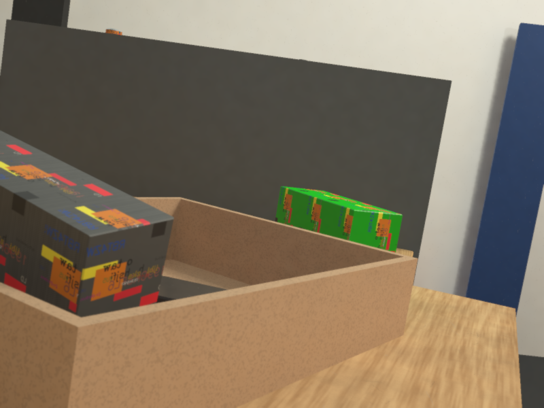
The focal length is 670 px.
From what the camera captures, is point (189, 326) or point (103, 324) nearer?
point (103, 324)

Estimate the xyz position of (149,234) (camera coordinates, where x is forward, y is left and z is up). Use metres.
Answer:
(0.393, 0.072, -0.018)

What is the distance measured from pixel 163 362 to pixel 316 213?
45.4 cm

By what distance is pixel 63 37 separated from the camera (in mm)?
1296

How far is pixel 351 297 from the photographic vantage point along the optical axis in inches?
20.74

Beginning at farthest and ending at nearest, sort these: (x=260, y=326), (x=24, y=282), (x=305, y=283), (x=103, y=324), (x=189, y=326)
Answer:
(x=305, y=283)
(x=260, y=326)
(x=24, y=282)
(x=189, y=326)
(x=103, y=324)

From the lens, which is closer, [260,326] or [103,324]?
[103,324]

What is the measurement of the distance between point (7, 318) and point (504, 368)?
42.9 centimetres

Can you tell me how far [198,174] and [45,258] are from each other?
34.66 inches

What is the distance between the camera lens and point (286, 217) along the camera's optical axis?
2.779 ft

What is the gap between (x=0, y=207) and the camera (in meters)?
0.39

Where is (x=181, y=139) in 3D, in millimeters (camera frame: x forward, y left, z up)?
(1253, 168, 120)

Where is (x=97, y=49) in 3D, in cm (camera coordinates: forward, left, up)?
(128.0, 33.2, 29.3)

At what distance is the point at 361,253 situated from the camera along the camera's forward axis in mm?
653

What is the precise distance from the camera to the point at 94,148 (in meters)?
1.30

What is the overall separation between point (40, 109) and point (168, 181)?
0.30 m

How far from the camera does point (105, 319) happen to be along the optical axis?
0.31 m

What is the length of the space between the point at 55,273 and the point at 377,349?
31.0 cm

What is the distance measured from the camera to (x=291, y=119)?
3.940 ft

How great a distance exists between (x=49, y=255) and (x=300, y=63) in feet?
2.89

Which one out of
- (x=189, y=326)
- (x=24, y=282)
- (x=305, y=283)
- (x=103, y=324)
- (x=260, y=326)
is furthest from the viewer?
(x=305, y=283)

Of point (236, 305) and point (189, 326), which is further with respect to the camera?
point (236, 305)

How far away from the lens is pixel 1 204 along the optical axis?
0.39 metres
